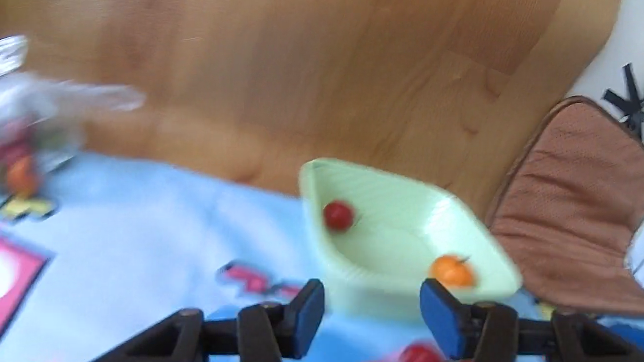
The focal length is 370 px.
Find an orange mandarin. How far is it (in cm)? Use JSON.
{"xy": [452, 272], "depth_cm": 29.9}
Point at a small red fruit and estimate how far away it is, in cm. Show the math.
Pixel: (338, 216)
Edges: (338, 200), (338, 231)
Size in pixels = 231 - 200 = 31 px
Physical size ≈ 2.9 cm
Distance = focal length · physical size / size in pixels = 370 · 2.9 / 31 = 34.6 cm
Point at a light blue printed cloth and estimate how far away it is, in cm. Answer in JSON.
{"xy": [137, 228], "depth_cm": 23.5}
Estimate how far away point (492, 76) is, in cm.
37.4
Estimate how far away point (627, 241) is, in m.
0.590
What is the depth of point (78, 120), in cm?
24.6
